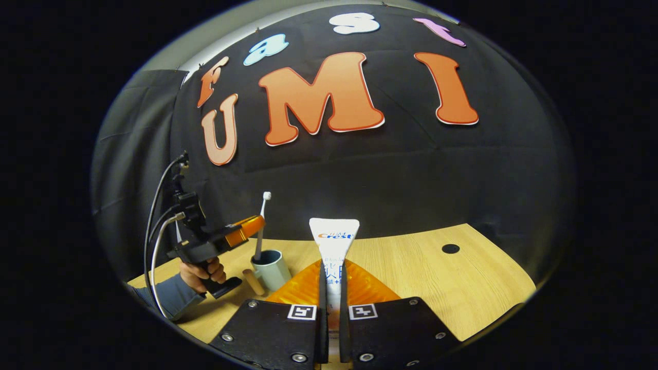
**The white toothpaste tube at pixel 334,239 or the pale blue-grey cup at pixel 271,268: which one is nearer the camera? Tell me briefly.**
Pretty sure it's the white toothpaste tube.

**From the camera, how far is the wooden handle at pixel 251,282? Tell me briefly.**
Roughly 23.9 centimetres from the viewpoint.

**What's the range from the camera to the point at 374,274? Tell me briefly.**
I'd estimate 30.5 centimetres.

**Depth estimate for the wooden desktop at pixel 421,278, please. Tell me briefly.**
That's 24.5 centimetres.

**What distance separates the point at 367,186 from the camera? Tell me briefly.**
It's roughly 44.3 centimetres from the lens.

